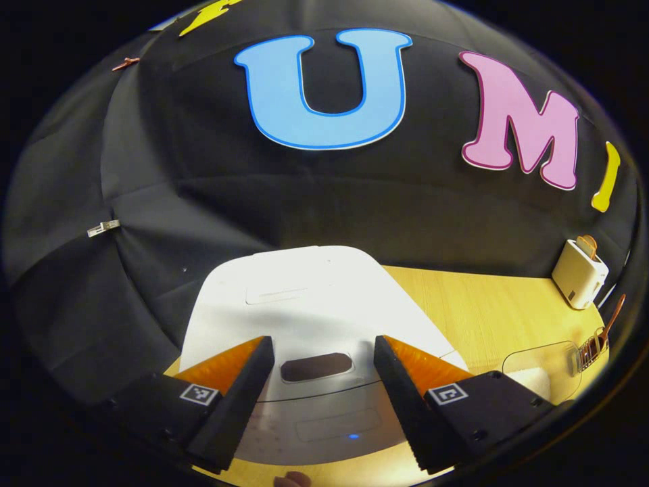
I'm trying to tell which is farther from the camera, the point at 434,222 or the point at 331,145. Answer in JSON.
Answer: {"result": "point at 434,222"}
Distance of the point at 154,194 from the lens in centimetres? Answer in JSON.
Answer: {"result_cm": 46.2}
If I'm looking through this camera, how far away is the point at 164,323 in centimetres? Answer in JSON.
Answer: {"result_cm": 51.7}
Work out how much farther the point at 221,227 lies from the camera than the point at 195,123 does. [centimetres] Answer in JSON.
Answer: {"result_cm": 20.0}
